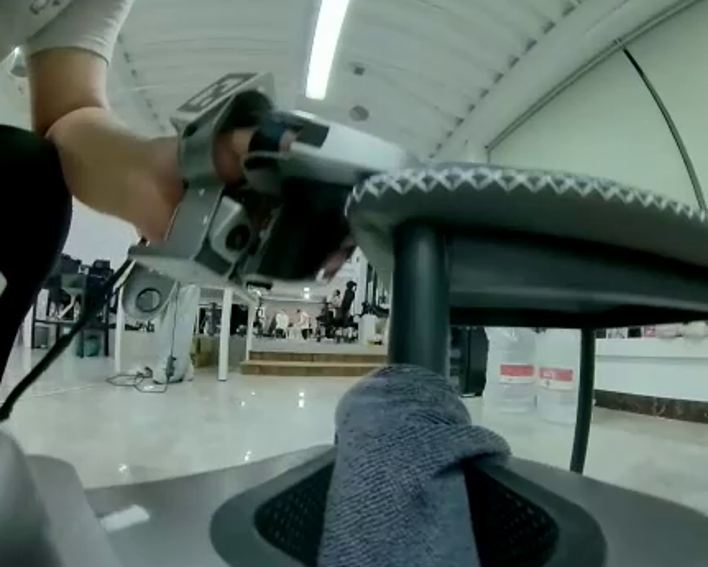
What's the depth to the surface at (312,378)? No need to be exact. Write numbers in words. Two hundred eight centimetres.
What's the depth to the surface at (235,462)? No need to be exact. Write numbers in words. Fifty-six centimetres.
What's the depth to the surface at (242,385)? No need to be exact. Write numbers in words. One hundred sixty-four centimetres.
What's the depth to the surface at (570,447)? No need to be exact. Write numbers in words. Forty-eight centimetres.
